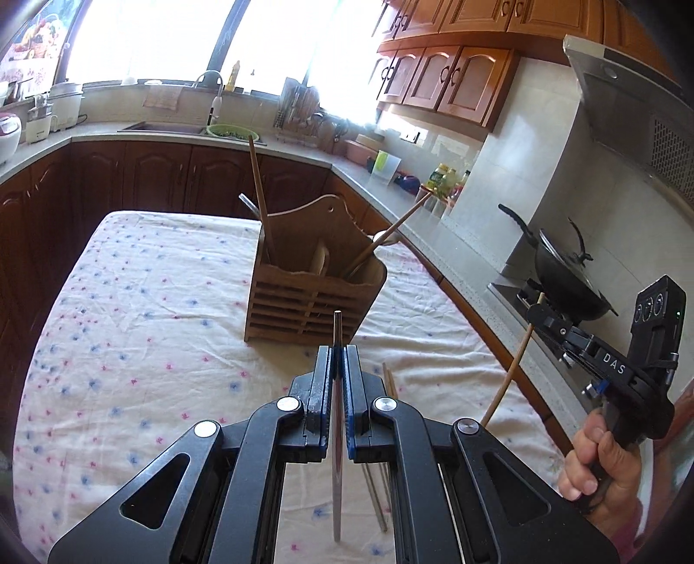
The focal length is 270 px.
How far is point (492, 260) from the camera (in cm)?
83.4
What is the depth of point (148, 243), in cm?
39.5
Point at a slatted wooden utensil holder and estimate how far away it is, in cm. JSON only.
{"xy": [292, 302], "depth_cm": 29.9}
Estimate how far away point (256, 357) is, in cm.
30.7
